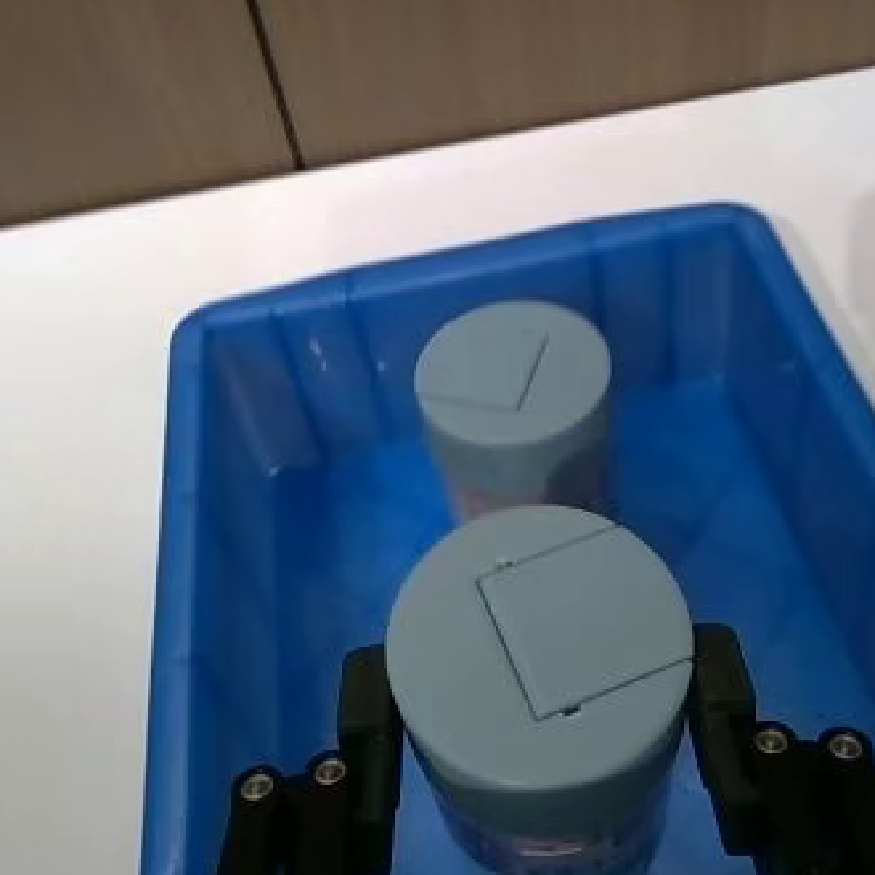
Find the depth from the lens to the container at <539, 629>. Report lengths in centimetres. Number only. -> 17
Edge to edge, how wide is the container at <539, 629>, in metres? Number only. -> 0.05
